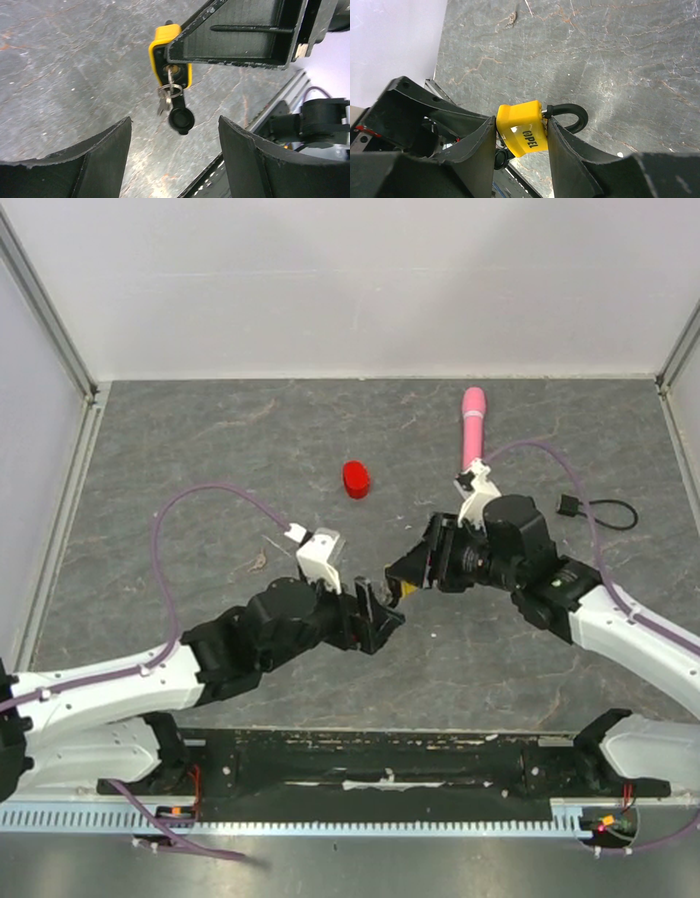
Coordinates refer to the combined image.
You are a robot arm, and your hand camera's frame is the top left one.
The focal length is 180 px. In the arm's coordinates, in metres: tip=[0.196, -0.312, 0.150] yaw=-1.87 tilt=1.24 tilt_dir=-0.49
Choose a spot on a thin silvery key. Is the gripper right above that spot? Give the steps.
Thin silvery key: at (169, 76)
Where the gripper would land: (175, 121)
Offset right in the image ≈ -0.015 m
Offset up in the image ≈ 0.031 m
Image right, in the arm's axes = (cos(yaw), sin(yaw)) = (cos(-1.87), sin(-1.87)) = (-0.295, -0.956)
Image up, in the arm's axes = (-sin(yaw), cos(yaw)) = (0.956, -0.295)
Move = offset right × image right + offset up × image up = -0.015 × (-0.295, -0.956) + 0.031 × (0.956, -0.295) = (0.034, 0.005) m
Goal = tip + move = (0.196, -0.312) + (0.034, 0.005) = (0.230, -0.307) m
Distance to move = √(0.034² + 0.005²) = 0.034 m
Lined up (within 0.02 m)? 0.034 ≥ 0.02, so no
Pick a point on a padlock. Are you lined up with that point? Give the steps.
Padlock: at (159, 49)
Where the gripper would land: (175, 121)
Offset right in the image ≈ -0.028 m
Offset up in the image ≈ 0.046 m
Image right, in the arm's axes = (cos(yaw), sin(yaw)) = (cos(-1.87), sin(-1.87)) = (-0.295, -0.956)
Image up, in the arm's axes = (-sin(yaw), cos(yaw)) = (0.956, -0.295)
Move = offset right × image right + offset up × image up = -0.028 × (-0.295, -0.956) + 0.046 × (0.956, -0.295) = (0.052, 0.013) m
Goal = tip + move = (0.196, -0.312) + (0.052, 0.013) = (0.248, -0.299) m
Distance to move = √(0.052² + 0.013²) = 0.054 m
Lined up (within 0.02 m)? 0.054 ≥ 0.02, so no
